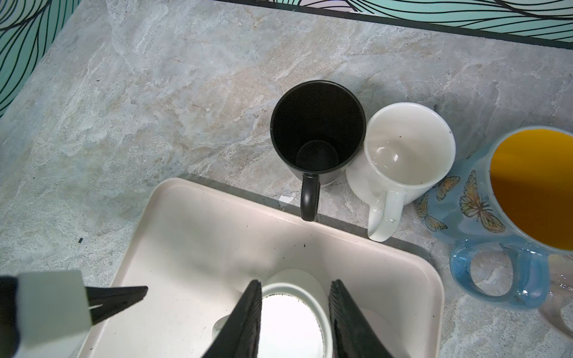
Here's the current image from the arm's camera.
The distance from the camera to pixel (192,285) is 25.5 cm.
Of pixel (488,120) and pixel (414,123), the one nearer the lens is pixel (414,123).
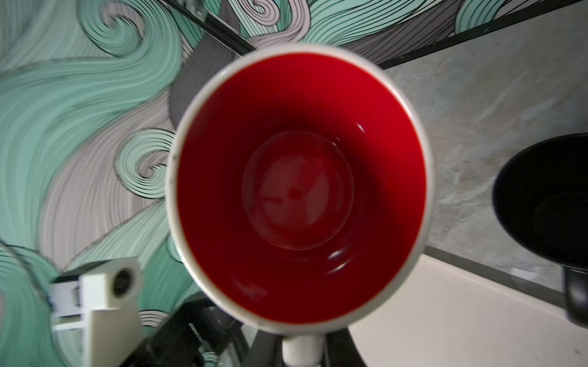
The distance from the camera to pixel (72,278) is 15.4 cm.
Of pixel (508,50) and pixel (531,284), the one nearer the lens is pixel (531,284).
